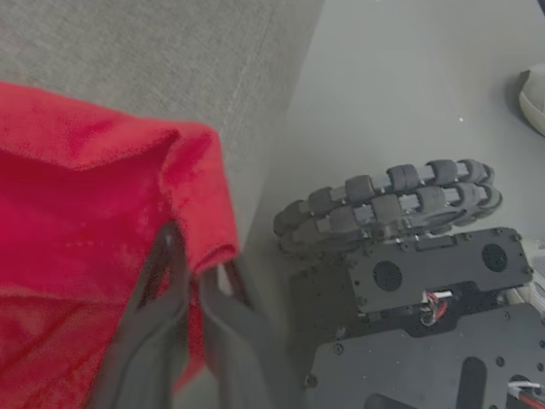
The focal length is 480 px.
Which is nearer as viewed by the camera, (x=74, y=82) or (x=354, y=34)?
(x=74, y=82)

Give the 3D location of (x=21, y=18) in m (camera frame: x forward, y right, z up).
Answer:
(0.151, -0.085, 0.063)

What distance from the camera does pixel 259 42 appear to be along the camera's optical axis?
203 mm

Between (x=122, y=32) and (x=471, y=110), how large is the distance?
0.61m

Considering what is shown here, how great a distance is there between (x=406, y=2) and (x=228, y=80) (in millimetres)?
586

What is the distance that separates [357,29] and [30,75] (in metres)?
0.57

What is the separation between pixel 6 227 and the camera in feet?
0.43

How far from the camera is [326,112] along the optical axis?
601 mm

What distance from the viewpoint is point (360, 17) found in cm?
65.5

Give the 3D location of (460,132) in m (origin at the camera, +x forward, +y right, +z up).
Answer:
(0.666, 0.250, 0.097)

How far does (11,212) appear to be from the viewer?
5.19 inches

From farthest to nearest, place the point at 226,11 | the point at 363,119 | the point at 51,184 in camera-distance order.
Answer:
the point at 363,119 → the point at 226,11 → the point at 51,184

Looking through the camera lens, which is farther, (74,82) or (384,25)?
(384,25)

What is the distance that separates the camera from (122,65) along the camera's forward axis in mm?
167

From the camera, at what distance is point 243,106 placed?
0.19m

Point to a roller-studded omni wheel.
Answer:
[391, 198]

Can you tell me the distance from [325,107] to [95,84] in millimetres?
466

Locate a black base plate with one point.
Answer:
(425, 359)

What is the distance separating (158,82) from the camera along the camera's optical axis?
17.4cm
